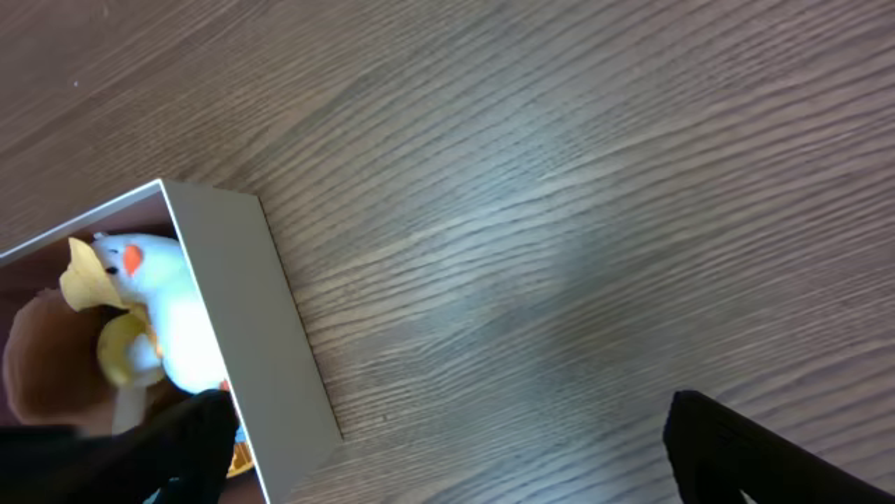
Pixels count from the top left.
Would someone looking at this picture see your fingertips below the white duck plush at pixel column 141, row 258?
yes
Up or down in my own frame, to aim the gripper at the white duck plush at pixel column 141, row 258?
down
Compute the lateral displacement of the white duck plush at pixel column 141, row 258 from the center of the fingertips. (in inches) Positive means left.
7.6
